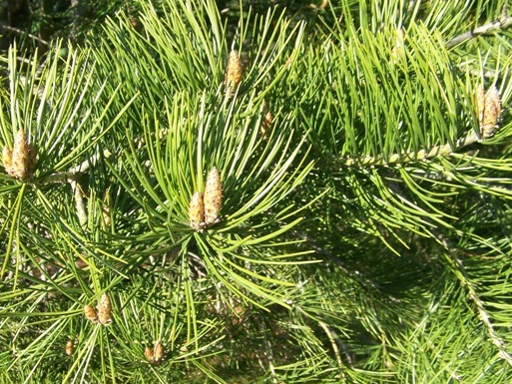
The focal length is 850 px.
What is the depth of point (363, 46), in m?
0.632
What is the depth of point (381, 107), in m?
0.623
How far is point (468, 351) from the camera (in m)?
0.839
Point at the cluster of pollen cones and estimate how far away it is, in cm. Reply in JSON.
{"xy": [207, 202], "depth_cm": 52.9}
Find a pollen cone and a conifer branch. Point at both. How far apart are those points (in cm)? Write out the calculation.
Pollen cone: pixel (213, 196), depth ≈ 52.6 cm
Conifer branch: pixel (415, 155), depth ≈ 63.0 cm
Difference in the image plane ≈ 15.6 cm
Depth difference = 63.0 − 52.6 = 10.4 cm
Distance = √(difference in the image plane² + depth difference²) = √(15.6² + 10.4²) = 18.7 cm
